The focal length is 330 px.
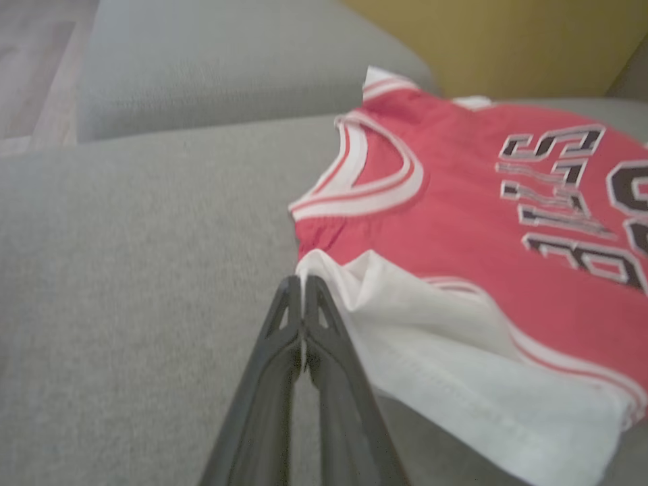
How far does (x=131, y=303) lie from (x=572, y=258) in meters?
0.235

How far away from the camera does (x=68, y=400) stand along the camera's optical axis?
11.7 cm

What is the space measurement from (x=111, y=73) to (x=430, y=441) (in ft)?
1.703

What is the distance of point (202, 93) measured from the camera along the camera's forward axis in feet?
1.360

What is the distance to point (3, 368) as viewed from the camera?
121mm

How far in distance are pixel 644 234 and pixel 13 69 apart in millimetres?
1817

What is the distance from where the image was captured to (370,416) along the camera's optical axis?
0.060m

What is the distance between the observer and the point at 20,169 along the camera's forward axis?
8.62 inches

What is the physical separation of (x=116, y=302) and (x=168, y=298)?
0.95 inches

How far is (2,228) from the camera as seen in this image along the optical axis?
175mm

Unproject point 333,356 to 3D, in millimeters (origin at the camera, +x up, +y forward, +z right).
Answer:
(-26, 74, 2)

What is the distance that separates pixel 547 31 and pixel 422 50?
209mm

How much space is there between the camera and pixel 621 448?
0.132 metres

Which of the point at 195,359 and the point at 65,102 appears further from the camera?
the point at 65,102

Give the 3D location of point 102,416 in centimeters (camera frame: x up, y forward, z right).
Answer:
(-6.6, 11.5, -8.4)

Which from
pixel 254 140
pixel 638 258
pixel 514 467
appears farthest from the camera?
pixel 254 140

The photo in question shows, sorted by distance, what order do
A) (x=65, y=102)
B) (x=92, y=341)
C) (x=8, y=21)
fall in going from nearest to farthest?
(x=92, y=341) < (x=65, y=102) < (x=8, y=21)

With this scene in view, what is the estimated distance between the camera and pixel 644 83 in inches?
23.37

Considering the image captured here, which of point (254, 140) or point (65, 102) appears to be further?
point (65, 102)

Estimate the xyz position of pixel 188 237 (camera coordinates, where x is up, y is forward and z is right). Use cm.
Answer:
(0.3, 18.1, -7.6)

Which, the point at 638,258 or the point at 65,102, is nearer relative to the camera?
the point at 638,258

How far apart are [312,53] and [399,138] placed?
30.0cm

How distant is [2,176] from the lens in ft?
0.693
